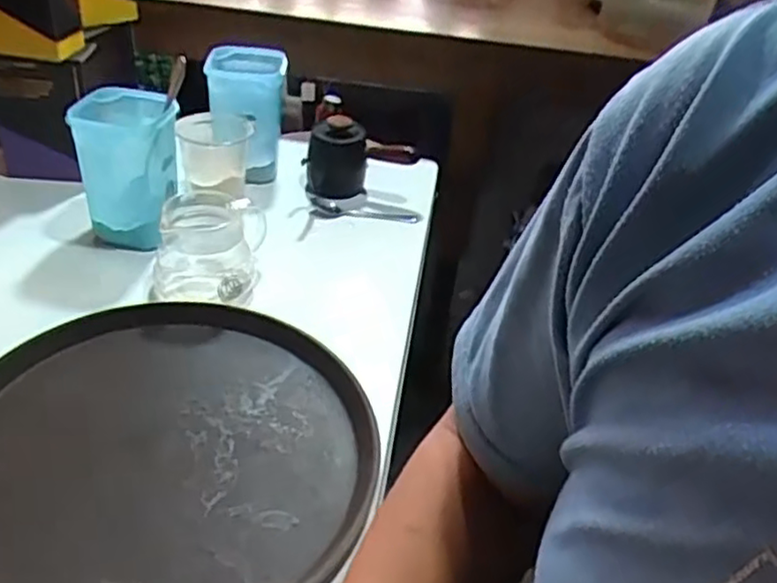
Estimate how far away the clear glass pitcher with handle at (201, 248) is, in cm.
72.8
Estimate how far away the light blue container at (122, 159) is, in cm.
78.7
